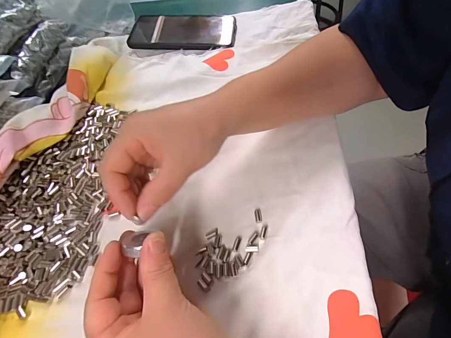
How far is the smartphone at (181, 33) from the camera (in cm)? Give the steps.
Edges: (129, 33), (235, 33)
Actual span parallel to the image plane ≈ 16.7 cm
Apparent span = 235 − 129 = 106 px
Focal length ≈ 280 px
Depth = focal length × actual span / apparent span = 280 × 16.7 / 106 = 44.1 cm
